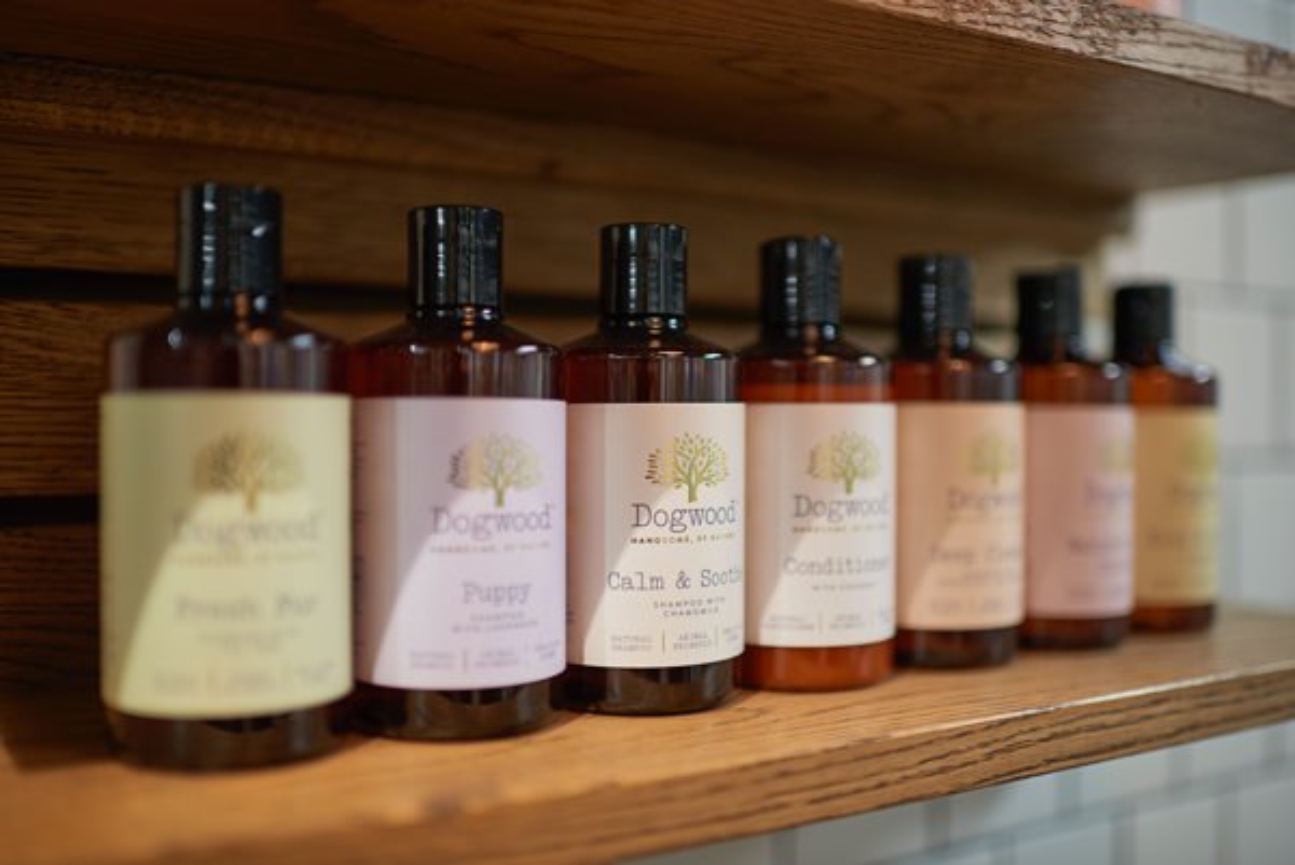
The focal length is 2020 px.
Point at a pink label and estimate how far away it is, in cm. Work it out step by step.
Position in the image: (460, 542)
Opposite edges: (458, 689), (462, 397)
Apparent size = sqrt((462 - 458)^2 + (689 - 397)^2) = 292 px
Real size ≈ 8.8 cm
Depth = focal length * real size / apparent size = 2020 * 8.8 / 292 = 60.9 cm
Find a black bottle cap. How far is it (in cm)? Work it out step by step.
Position in the image: (229, 242)
Opposite edges: (216, 303), (240, 186)
Apparent size = sqrt((240 - 216)^2 + (303 - 186)^2) = 119 px
Real size ≈ 3.5 cm
Depth = focal length * real size / apparent size = 2020 * 3.5 / 119 = 59.4 cm
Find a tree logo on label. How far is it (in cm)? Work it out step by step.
Position in the image: (249, 467)
Opposite edges: (195, 467), (301, 467)
Apparent size = 301 - 195 = 106 px
Real size ≈ 3.0 cm
Depth = focal length * real size / apparent size = 2020 * 3.0 / 106 = 57.2 cm
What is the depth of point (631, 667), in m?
0.652
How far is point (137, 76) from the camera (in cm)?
68.9
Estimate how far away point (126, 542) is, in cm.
57.7
